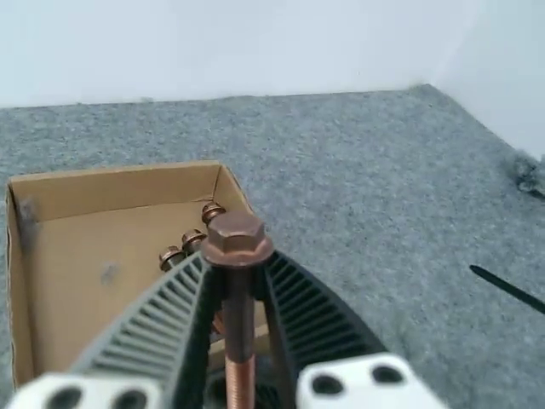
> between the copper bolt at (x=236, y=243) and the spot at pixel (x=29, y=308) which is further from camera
the spot at pixel (x=29, y=308)
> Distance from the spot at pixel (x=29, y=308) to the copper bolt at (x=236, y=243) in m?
0.203 meters
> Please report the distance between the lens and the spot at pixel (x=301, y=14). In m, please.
0.424 meters
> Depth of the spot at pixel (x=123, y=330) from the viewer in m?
0.086 meters
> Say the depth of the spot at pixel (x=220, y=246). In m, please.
0.109 meters
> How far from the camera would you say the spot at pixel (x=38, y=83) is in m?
0.349 meters
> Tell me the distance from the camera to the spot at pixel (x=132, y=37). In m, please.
0.352 meters
